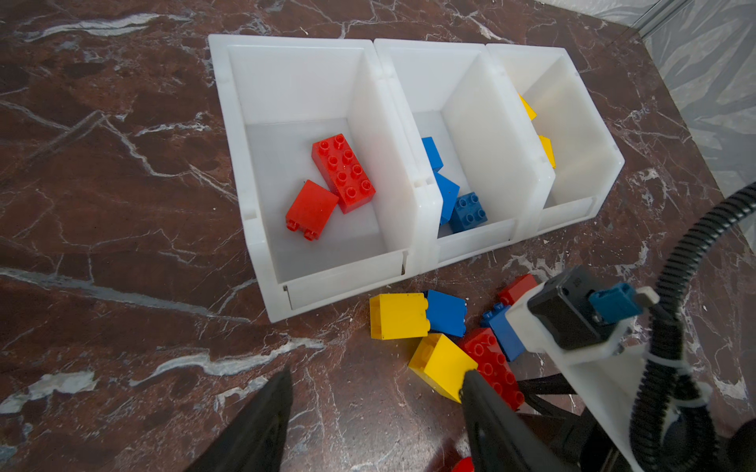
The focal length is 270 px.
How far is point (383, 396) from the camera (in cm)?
21.7
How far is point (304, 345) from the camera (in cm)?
21.2
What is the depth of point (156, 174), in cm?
21.7
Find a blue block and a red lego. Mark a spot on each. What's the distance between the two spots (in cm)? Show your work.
Blue block: at (447, 308), depth ≈ 24.0 cm
Red lego: at (334, 158), depth ≈ 24.0 cm
Gap across the image ≈ 16.3 cm
Depth gap = 24.0 - 24.0 = 0.0 cm
Straight-line distance = sqrt(gap across the image^2 + depth gap^2) = sqrt(16.3^2 + 0.0^2) = 16.3 cm
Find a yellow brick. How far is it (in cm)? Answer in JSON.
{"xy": [397, 310], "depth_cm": 21.0}
